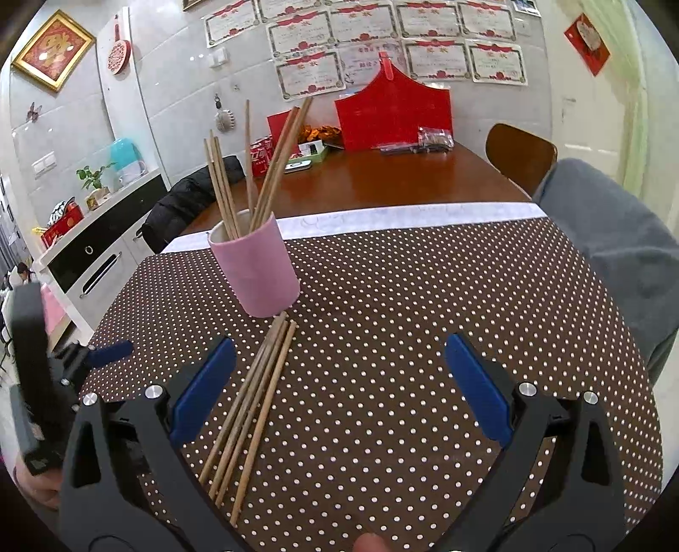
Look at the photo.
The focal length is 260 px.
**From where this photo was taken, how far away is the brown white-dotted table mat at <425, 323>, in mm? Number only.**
252

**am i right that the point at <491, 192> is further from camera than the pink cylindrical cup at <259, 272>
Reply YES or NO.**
YES

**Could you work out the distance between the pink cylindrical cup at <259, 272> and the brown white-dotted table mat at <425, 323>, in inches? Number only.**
7.1

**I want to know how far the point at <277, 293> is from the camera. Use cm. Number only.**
29.6

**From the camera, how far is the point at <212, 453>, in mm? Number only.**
167

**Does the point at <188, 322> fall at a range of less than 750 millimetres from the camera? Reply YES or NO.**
YES

